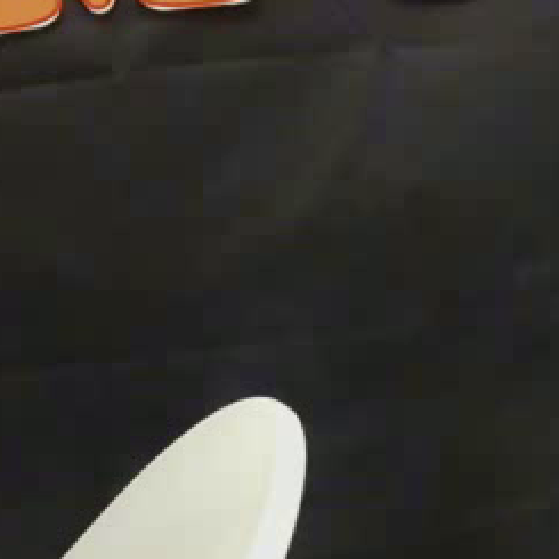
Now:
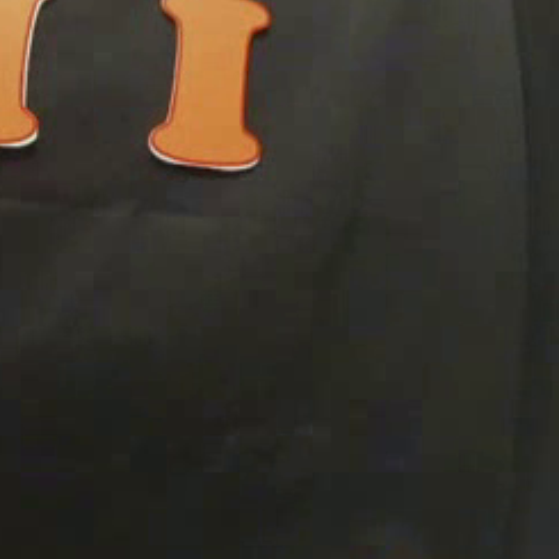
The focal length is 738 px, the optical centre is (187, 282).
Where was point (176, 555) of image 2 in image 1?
[487, 406]
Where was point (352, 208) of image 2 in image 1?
out of view
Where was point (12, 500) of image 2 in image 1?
[323, 384]
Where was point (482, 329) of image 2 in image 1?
out of view
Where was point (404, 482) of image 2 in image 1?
out of view
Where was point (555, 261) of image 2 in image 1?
out of view
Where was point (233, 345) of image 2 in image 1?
[515, 182]
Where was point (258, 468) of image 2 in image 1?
[558, 307]
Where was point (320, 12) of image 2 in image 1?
out of view
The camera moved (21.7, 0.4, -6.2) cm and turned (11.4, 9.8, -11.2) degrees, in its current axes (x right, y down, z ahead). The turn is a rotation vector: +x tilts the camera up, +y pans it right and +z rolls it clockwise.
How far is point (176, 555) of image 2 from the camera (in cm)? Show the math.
Match in image 1: (487, 406)
Lens distortion: too large to triangulate
Depth by eye ~ 102.7 cm
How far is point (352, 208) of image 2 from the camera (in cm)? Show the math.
Match in image 1: out of view, so can't triangulate
Depth by eye ~ 108.1 cm
